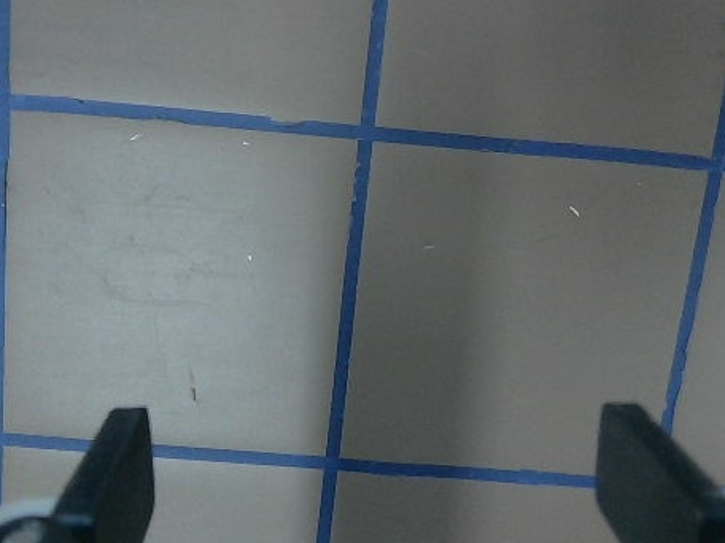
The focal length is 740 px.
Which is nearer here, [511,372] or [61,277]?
[61,277]

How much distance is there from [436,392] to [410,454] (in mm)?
50

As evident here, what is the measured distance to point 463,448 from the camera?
21.62 inches

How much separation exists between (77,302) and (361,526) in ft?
0.860

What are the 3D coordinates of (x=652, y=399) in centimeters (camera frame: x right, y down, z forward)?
(20.8, 9.2, 55.2)

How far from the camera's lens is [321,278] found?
20.22 inches

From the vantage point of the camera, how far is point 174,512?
1.779ft

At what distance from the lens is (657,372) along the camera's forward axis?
54.8cm

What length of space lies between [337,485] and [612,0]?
384mm

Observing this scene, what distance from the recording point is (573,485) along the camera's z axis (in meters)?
0.562

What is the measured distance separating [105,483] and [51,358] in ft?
1.430

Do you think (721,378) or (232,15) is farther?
(721,378)

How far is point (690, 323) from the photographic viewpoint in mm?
542

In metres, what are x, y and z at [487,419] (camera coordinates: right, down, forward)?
(0.089, 0.107, 0.546)

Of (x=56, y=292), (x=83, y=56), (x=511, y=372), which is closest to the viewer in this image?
(x=83, y=56)

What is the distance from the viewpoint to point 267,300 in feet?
1.686

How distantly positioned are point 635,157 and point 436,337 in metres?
0.182

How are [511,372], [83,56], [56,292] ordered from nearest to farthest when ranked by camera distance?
[83,56] < [56,292] < [511,372]

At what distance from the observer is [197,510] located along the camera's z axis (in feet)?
1.783

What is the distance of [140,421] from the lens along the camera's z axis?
0.136 metres

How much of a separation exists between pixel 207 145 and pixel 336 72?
9.8 cm

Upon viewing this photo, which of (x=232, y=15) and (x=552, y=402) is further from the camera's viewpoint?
(x=552, y=402)

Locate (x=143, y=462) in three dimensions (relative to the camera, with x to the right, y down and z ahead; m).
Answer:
(-0.040, 0.035, 0.136)
